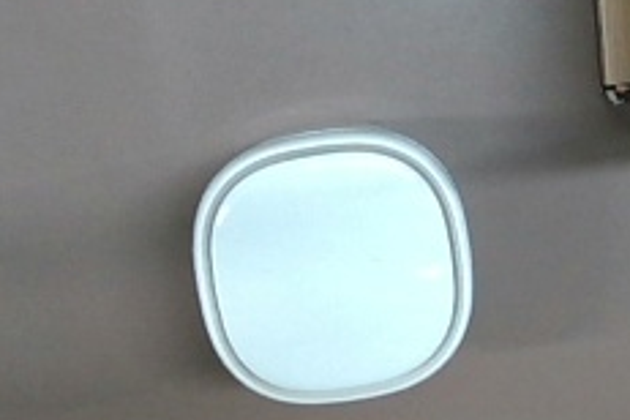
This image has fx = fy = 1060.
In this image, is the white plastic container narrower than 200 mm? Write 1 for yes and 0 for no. 1
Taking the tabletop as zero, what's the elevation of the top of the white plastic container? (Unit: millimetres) 142 mm
